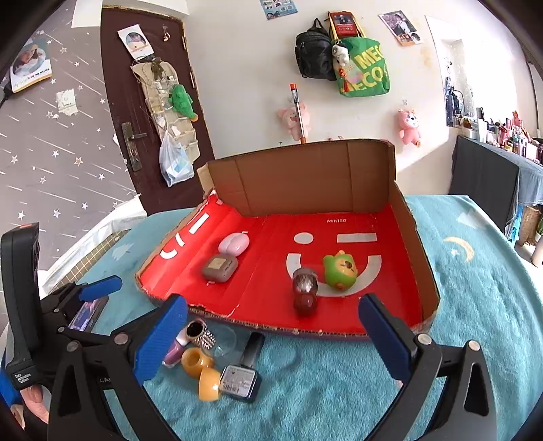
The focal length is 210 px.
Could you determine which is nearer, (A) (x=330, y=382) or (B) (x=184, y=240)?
(A) (x=330, y=382)

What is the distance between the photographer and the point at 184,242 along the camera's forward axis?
0.350 m

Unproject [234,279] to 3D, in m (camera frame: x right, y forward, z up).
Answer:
(-0.054, 0.293, -0.063)

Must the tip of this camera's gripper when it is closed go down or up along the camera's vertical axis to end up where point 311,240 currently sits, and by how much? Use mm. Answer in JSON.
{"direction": "up", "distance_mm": 29}

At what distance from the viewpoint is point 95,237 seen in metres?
0.589

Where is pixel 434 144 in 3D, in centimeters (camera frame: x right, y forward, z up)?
(112.6, 101.1, 63.2)

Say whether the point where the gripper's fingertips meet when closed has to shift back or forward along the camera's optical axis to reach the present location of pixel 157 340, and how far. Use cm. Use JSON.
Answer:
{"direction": "back", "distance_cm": 5.7}

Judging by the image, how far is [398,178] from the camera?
4.088 ft

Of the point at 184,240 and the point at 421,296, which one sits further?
the point at 184,240

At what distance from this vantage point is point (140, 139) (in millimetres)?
830

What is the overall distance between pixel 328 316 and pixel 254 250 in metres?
0.173

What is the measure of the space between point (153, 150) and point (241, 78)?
2.532 feet

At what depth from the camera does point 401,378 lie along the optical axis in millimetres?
55

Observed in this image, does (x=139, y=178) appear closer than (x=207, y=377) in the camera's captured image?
No

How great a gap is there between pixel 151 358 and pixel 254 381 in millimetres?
127

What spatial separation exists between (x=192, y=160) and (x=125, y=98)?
0.630 meters

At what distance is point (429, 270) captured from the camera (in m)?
0.142

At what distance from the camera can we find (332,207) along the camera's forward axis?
37.8 centimetres

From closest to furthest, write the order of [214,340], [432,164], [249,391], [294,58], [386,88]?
[249,391]
[214,340]
[386,88]
[294,58]
[432,164]

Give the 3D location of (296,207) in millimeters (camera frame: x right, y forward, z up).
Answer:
(47, 403, 56)

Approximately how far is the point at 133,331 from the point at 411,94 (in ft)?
5.171

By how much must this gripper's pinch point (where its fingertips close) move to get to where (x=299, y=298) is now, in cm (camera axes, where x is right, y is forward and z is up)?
(2.8, 9.0, -3.2)

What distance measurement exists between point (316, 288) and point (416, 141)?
1.350m

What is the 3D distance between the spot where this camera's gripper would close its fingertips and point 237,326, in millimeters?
94

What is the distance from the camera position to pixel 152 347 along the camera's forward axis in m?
0.067

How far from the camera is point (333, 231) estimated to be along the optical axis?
34.3cm

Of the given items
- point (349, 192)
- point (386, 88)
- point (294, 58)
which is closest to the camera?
point (349, 192)
